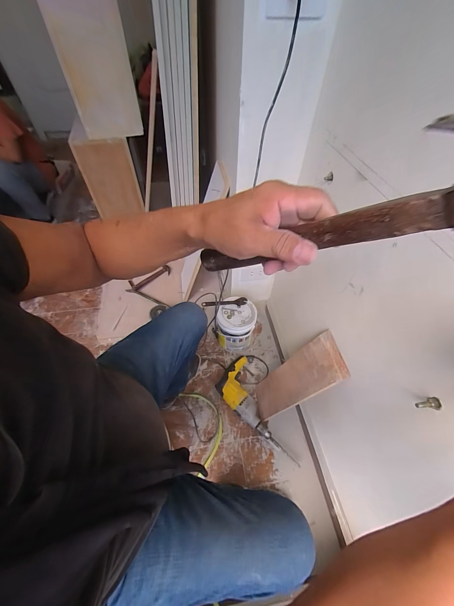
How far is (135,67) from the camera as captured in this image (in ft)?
5.704

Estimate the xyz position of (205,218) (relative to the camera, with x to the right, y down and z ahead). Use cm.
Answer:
(-2.1, -8.2, 23.8)

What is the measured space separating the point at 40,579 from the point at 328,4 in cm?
94.2

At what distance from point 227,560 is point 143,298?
1.105 metres

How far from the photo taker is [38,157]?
5.079ft

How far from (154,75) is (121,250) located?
181.0cm

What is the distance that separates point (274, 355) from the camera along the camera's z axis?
111.3cm

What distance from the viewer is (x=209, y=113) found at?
1.074 metres

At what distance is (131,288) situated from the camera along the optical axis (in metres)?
1.298

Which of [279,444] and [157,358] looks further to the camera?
[279,444]

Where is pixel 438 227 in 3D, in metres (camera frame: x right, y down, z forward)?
(0.130, -0.046, 0.149)

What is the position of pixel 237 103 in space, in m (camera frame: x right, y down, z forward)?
(0.038, -0.752, 0.915)

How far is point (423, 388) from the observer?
1.314ft

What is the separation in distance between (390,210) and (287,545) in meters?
0.506

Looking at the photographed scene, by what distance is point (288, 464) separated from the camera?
857mm

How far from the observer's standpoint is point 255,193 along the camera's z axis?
21.5cm

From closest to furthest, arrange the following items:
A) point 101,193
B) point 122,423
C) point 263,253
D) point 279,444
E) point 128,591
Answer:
1. point 263,253
2. point 122,423
3. point 128,591
4. point 279,444
5. point 101,193

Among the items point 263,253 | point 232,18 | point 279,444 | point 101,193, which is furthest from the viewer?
point 101,193

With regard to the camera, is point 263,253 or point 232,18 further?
point 232,18

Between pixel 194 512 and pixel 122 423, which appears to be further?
pixel 194 512

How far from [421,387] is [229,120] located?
1.152m

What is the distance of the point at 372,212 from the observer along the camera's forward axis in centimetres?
16.9

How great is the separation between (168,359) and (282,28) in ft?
2.499
